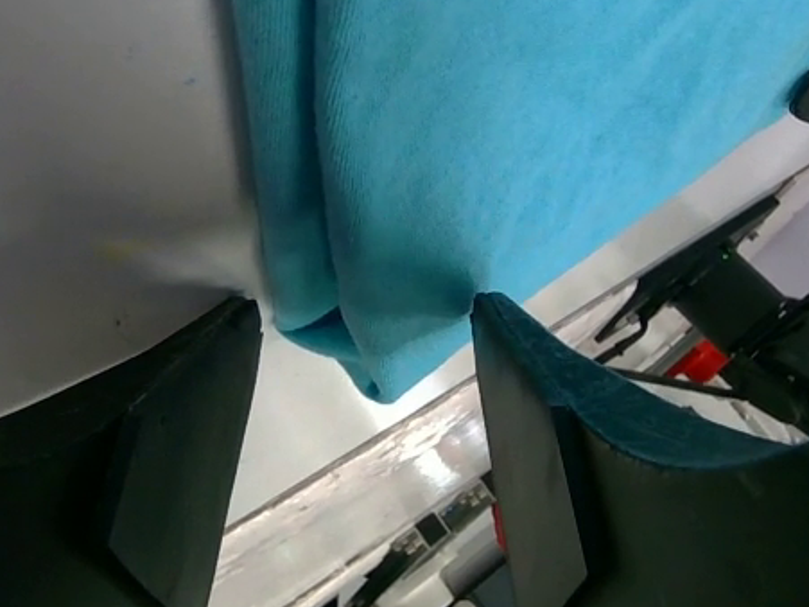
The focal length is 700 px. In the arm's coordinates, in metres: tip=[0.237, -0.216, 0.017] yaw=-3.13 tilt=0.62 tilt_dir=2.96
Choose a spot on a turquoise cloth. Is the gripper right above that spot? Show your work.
Turquoise cloth: at (521, 2)
Where the gripper would land: (357, 300)
Error right in the image ≈ 0.038 m
Error up in the image ≈ 0.058 m
Image right, in the arm's axes = (cos(yaw), sin(yaw)) = (cos(-3.13), sin(-3.13)) = (-1.000, -0.012)
Image up, in the arm's axes = (-sin(yaw), cos(yaw)) = (0.012, -1.000)
Move = error right × image right + error up × image up = 0.038 × (-1.000, -0.012) + 0.058 × (0.012, -1.000) = (-0.037, -0.058) m
Goal = tip + move = (0.237, -0.216) + (-0.037, -0.058) = (0.200, -0.274) m
Distance to move = √((-0.037)² + (-0.058)²) = 0.069 m
Lined up (within 0.02 m)? 0.069 ≥ 0.02, so no
